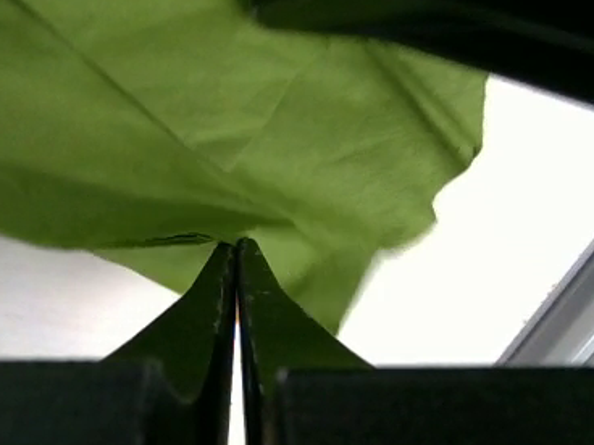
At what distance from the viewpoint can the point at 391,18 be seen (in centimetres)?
12.4

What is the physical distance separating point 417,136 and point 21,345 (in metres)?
0.119

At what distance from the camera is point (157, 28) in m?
0.130

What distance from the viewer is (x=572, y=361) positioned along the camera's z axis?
0.917 feet

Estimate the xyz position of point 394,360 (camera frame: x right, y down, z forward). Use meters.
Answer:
(0.035, 0.049, 0.237)

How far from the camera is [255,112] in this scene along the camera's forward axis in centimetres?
14.8

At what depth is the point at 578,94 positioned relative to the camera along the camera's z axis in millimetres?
123

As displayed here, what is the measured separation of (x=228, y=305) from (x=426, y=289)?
12.7cm

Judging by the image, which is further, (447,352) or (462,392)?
(447,352)

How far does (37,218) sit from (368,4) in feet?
0.284

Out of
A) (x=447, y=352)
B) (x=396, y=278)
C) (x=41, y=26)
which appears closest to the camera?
(x=41, y=26)

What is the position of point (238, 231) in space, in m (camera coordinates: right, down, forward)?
(-0.015, 0.002, 0.163)

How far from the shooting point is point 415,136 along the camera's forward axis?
0.170m

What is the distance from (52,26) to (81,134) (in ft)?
0.079

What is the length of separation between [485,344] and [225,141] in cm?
15.5

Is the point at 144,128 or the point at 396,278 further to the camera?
the point at 396,278

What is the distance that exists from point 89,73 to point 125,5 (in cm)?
1.6

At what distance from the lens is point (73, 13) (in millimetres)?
121

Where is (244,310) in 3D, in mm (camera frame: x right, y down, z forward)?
(-8, 14, 102)

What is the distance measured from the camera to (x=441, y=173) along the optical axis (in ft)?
0.586

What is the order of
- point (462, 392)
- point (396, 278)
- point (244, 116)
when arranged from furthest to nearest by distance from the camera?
point (396, 278) > point (244, 116) > point (462, 392)

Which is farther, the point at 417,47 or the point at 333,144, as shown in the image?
the point at 333,144

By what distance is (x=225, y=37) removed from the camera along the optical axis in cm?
13.7
